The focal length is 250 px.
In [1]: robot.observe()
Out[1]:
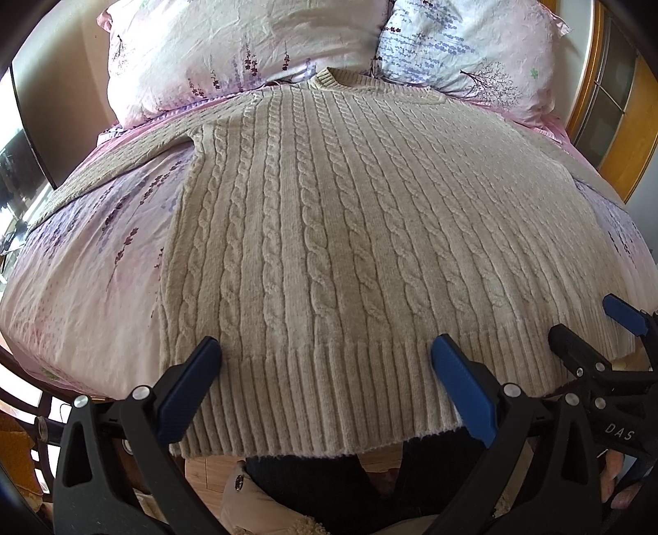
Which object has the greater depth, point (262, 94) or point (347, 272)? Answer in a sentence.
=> I'd go with point (262, 94).
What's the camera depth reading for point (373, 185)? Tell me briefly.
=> Roughly 177 mm.
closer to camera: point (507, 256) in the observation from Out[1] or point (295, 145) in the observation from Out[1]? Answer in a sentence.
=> Pretty sure it's point (507, 256) in the observation from Out[1].
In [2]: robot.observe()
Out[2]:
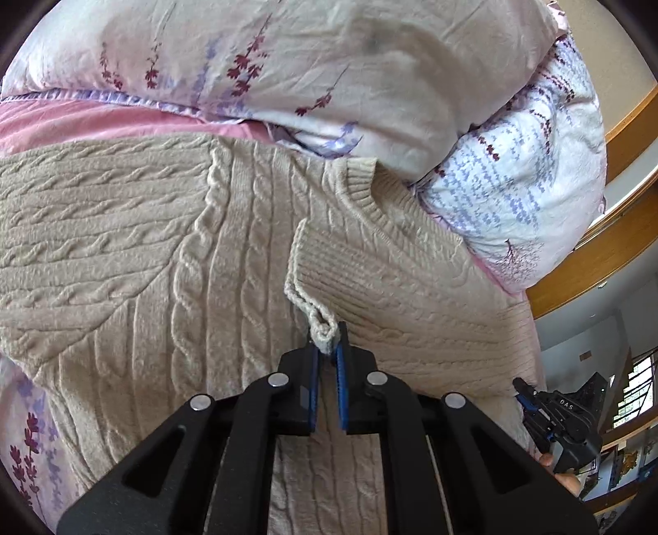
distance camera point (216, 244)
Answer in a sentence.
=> I'd estimate 109 mm.
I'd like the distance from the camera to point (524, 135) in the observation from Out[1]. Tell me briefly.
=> 282 mm.
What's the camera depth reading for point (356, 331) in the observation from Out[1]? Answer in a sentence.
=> Its depth is about 115 mm.
